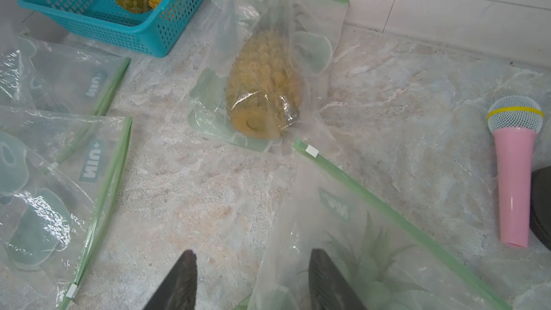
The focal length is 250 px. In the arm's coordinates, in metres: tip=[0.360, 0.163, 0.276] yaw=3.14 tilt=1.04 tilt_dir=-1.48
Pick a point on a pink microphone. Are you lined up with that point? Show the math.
Pink microphone: pixel (515, 176)
Where the gripper would land if it went straight down: (286, 281)
Gap right in the image ≈ 0.282 m
Gap up in the image ≈ 0.100 m
Image right, in the arm's axes = (cos(yaw), sin(yaw)) = (cos(3.14), sin(3.14)) = (-1.000, 0.002)
Image up, in the arm's axes = (-sin(yaw), cos(yaw)) = (-0.002, -1.000)
Move = gap right * image right + gap up * image up = 0.282 * (-1.000, 0.002) + 0.100 * (-0.002, -1.000) = (-0.282, -0.099) m
New position = tip + move = (0.360, 0.163) + (-0.282, -0.099) = (0.078, 0.064) m
Distance to move = sqrt((-0.282)^2 + (-0.099)^2) = 0.299 m
Lined up (within 0.02 m)? 0.299 >= 0.02, so no
